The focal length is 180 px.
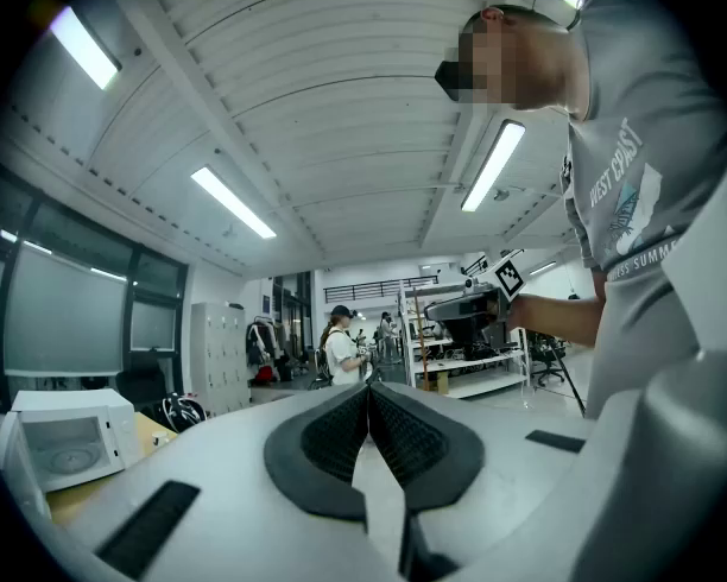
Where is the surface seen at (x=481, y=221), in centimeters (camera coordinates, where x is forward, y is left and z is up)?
(282.4, -217.0, 129.8)

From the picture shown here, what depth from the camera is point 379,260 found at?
11.413 feet

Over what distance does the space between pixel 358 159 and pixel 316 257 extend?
204.7 centimetres

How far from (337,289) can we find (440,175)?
333.0 cm

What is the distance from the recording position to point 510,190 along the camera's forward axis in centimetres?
197.5

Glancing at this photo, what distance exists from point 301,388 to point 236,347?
1443mm

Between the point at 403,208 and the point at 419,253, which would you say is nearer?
the point at 403,208

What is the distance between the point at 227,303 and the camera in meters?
2.673

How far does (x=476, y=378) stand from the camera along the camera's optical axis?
261.6 centimetres

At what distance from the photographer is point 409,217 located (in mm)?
2681

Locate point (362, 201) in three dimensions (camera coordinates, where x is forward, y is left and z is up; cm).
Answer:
(224.6, 1.1, 119.8)

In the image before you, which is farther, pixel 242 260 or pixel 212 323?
pixel 242 260

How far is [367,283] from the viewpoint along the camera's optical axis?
4.405 metres

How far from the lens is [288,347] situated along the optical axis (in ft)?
14.179

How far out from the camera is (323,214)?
7.941 feet

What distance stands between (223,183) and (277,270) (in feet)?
8.149

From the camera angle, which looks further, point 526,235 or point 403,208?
point 526,235

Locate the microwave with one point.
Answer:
[59, 434]
